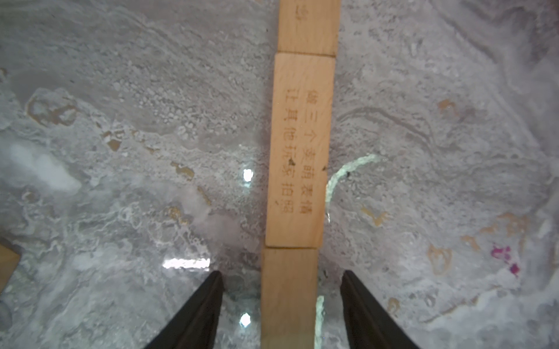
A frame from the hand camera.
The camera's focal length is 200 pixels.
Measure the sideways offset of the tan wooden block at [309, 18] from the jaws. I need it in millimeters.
11 millimeters right
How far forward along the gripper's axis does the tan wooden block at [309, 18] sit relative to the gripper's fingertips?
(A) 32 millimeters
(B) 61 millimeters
A
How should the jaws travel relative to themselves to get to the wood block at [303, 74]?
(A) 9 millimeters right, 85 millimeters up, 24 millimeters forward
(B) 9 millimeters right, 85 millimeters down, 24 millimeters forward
A
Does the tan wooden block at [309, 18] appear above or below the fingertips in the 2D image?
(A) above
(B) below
A
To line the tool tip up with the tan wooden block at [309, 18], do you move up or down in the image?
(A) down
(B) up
B
